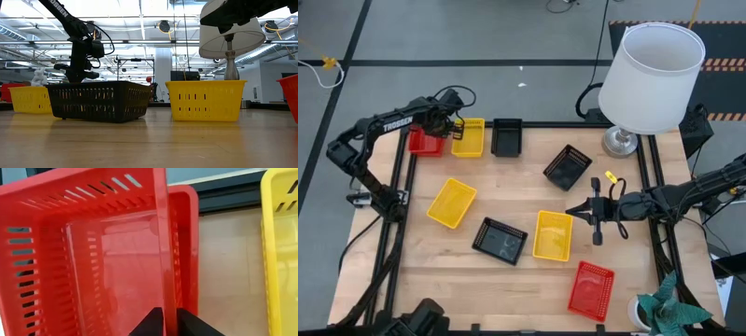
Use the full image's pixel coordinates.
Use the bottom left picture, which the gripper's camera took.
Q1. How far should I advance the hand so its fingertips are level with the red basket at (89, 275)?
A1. 2.9 inches

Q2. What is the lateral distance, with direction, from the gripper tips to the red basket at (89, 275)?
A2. 2.4 inches left

